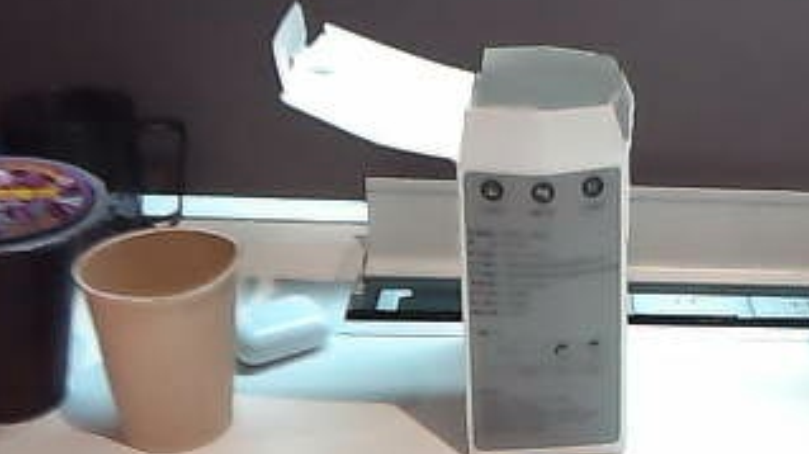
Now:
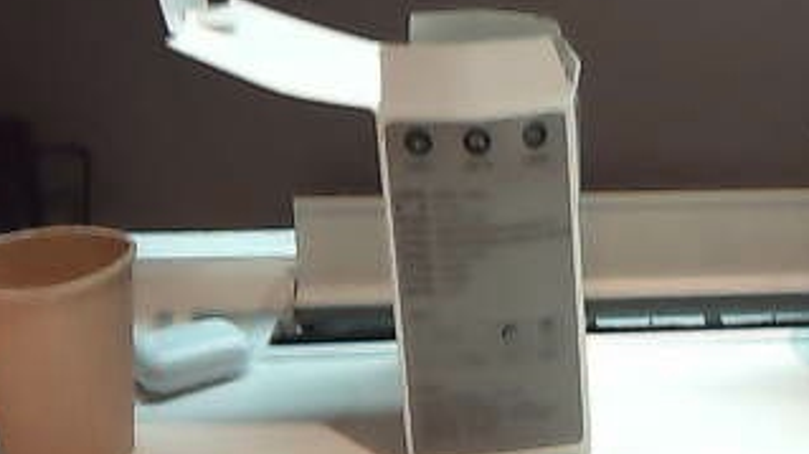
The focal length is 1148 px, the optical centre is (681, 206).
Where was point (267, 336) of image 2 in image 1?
[343, 311]
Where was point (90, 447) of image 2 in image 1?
[199, 427]
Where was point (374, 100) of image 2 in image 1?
[455, 152]
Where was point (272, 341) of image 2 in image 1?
[348, 316]
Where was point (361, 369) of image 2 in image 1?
[427, 351]
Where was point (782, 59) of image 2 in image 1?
out of view
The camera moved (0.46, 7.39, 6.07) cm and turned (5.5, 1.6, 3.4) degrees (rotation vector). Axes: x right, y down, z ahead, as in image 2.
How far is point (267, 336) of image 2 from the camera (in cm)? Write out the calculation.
Match in image 1: (343, 311)
Lens distortion: small
Corrected for the turn = (343, 311) rotated by (-5.5, -1.6, -3.4) degrees = (313, 446)
Disparity in y = 446 − 336 = 110 px
Pixels from centre = 446 − 206 = 240 px
Depth = (focal length × move down − pixels from centre × move ahead) ÷ disparity = (1148 × 7.39 − 240 × 6.07) ÷ 110 = (8483.72 − 1456.8) ÷ 110 = 7026.92 ÷ 110 = 63.9 cm
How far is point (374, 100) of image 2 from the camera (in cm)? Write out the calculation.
Match in image 1: (455, 152)
Lens distortion: small
Corrected for the turn = (455, 152) rotated by (-5.5, -1.6, -3.4) degrees = (422, 277)
Disparity in y = 277 − 100 = 177 px
Pixels from centre = 277 − 206 = 71 px
Depth = (focal length × move down − pixels from centre × move ahead) ÷ disparity = (1148 × 7.39 − 71 × 6.07) ÷ 177 = (8483.72 − 430.97) ÷ 177 = 8052.75 ÷ 177 = 45.5 cm
